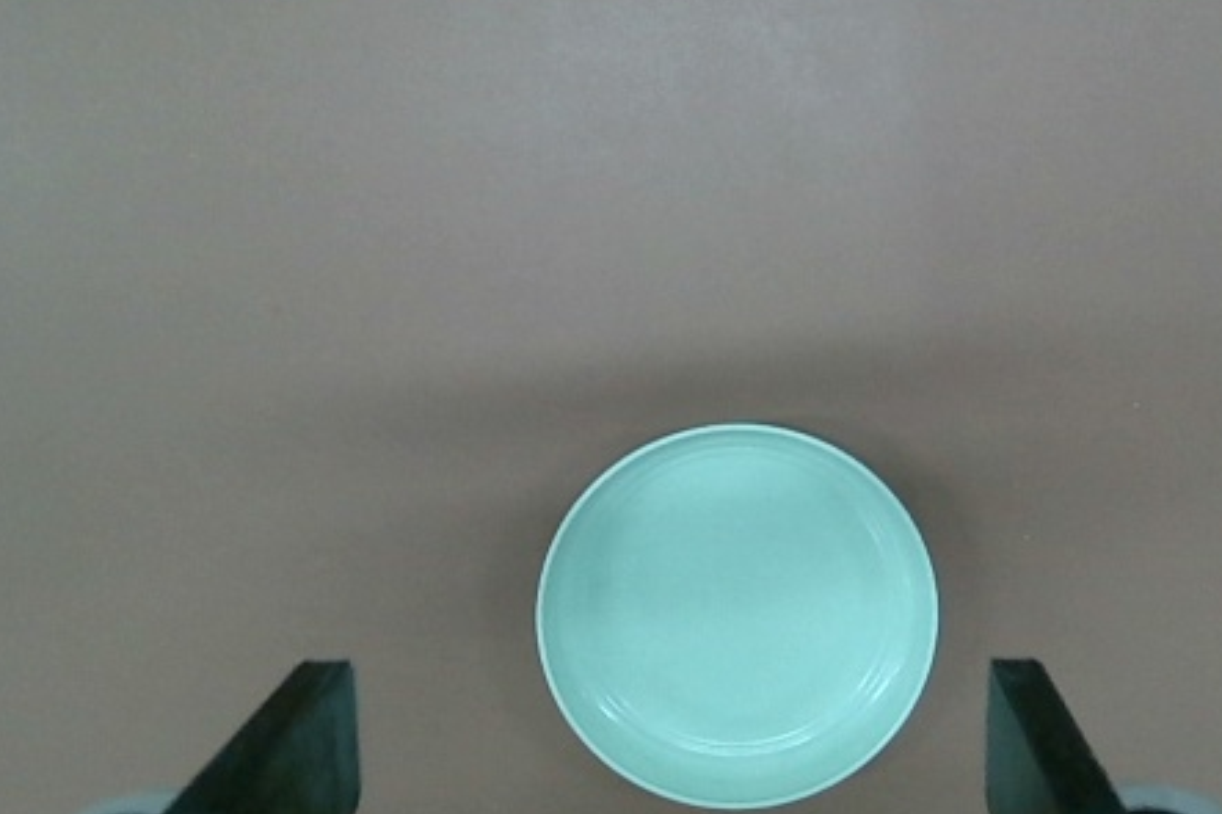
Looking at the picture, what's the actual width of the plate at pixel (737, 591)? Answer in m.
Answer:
Around 0.196 m.
